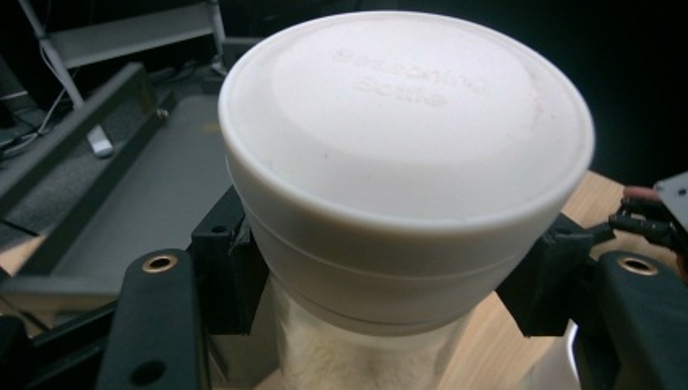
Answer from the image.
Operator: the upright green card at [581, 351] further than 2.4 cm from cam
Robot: Not visible.
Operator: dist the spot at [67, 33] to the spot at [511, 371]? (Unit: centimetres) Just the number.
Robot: 219.0
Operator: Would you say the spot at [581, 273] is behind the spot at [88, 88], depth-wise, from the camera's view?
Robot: Nope.
